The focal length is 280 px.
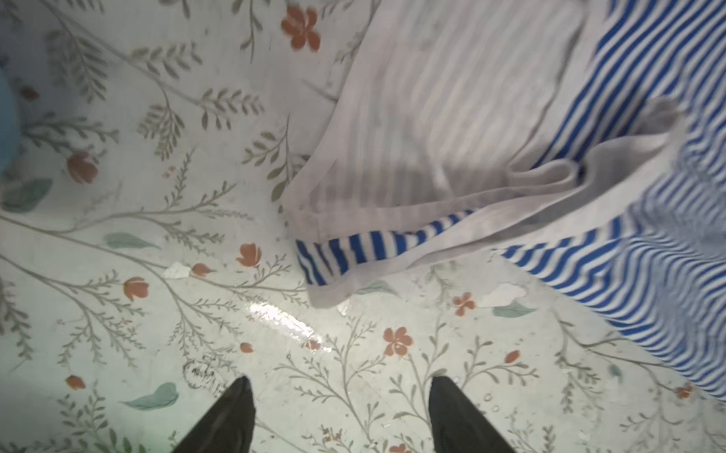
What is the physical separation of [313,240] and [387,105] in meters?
0.074

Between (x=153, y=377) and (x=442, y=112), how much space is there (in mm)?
200

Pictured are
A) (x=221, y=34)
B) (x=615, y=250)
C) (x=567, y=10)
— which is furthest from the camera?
(x=615, y=250)

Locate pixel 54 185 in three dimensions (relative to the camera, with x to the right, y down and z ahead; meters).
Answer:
(-0.140, -0.018, 0.122)

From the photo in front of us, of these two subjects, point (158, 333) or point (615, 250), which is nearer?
point (158, 333)

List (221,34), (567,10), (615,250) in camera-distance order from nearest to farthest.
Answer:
(221,34) < (567,10) < (615,250)

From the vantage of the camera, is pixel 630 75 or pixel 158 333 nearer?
pixel 158 333

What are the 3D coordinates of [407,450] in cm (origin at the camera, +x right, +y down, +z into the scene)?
(2.9, 13.6, 18.0)

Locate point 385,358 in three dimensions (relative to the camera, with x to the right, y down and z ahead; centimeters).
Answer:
(1.2, 7.4, 16.6)

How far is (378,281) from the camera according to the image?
0.158m

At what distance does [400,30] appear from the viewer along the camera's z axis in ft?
0.452

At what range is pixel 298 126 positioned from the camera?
5.38 inches

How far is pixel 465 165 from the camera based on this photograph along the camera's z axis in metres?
0.154

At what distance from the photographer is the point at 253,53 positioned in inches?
5.05

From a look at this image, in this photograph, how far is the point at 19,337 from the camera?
0.129 m

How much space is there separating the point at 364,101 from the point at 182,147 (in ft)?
0.290

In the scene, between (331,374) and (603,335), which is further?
(603,335)

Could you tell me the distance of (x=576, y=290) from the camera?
0.178 m

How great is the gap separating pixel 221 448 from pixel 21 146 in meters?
0.151

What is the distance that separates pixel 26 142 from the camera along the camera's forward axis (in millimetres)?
117

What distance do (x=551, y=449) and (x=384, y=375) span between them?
0.141m

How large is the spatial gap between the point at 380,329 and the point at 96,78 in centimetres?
17.7

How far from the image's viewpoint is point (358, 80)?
0.138 meters
